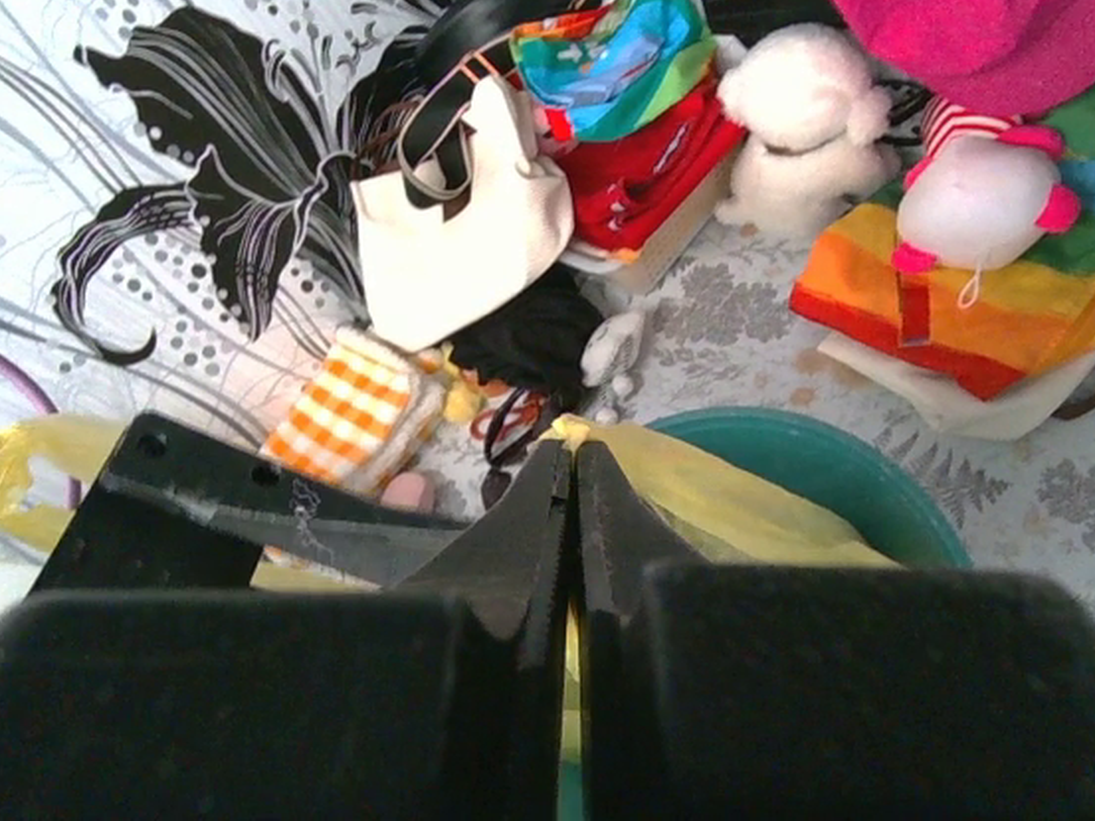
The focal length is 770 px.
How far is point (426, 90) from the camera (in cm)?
83.8
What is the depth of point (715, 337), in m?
0.786
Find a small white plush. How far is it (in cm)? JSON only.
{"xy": [806, 97], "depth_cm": 65.7}
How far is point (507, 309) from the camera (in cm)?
81.6
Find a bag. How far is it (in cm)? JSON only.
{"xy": [440, 268], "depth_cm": 85.2}
